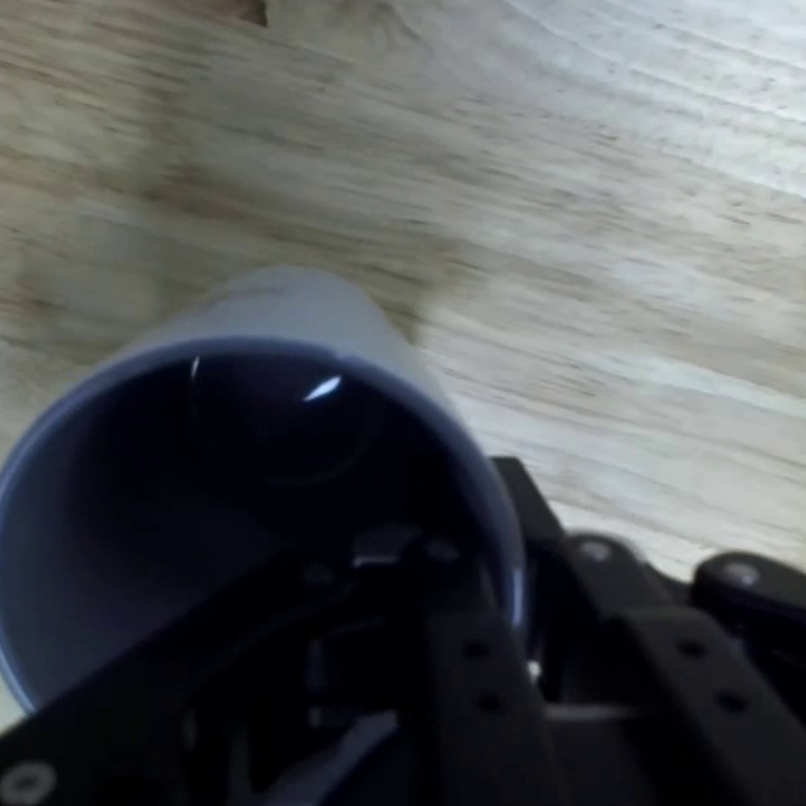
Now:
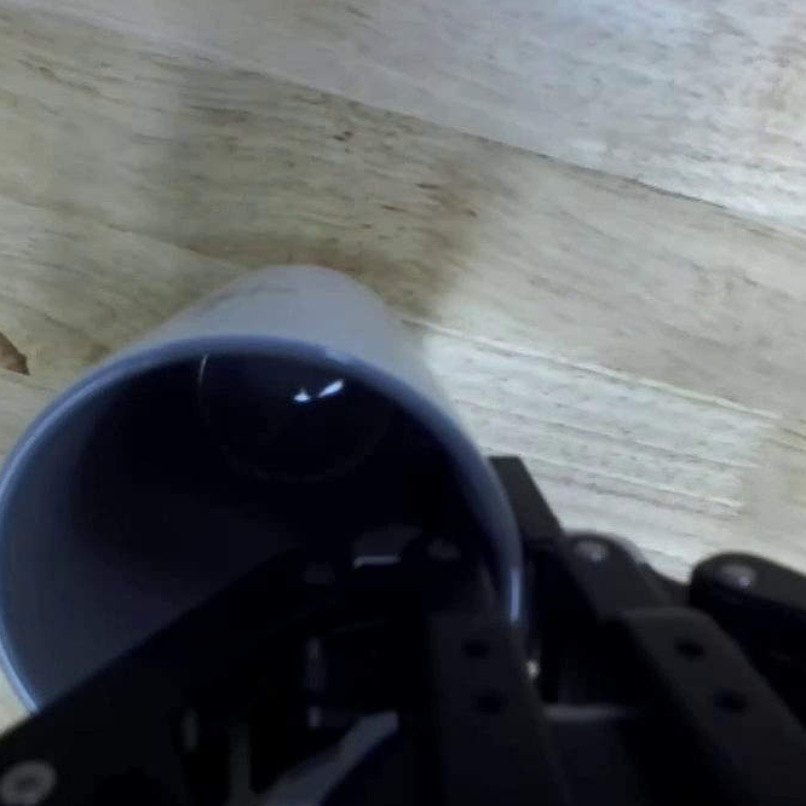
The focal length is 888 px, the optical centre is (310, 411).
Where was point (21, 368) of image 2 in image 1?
[258, 18]
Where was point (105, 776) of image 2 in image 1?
on the gripper
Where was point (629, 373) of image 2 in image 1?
out of view
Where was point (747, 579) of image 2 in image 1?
on the gripper
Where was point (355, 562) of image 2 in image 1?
on the gripper
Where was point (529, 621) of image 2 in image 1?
on the gripper
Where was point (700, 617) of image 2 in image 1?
on the gripper
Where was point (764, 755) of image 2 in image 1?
on the gripper
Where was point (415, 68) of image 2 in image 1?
out of view
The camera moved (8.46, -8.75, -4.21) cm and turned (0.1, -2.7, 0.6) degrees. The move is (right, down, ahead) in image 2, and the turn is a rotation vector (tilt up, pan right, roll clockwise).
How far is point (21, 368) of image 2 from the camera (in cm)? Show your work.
Match in image 1: (258, 18)
Lens distortion: small
With the camera's turn undone = (258, 18) rotated by (-0.1, 2.7, -0.6) degrees = (296, 21)
Parallax in y = 21 - 368 = -347 px
Pixels from centre = 21 - 411 = -390 px
Depth = (focal length · move down - pixels from centre · move ahead) / parallax = (888 · (-8.75) - (-390) · (-4.21)) / (-347) = (-7770 - 1641.9) / (-347) = -9411.9 / (-347) = 27.1 cm
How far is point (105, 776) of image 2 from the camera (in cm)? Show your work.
Match in image 1: it moves with the camera, so can't triangulate
Depth by eye ≈ 8.6 cm
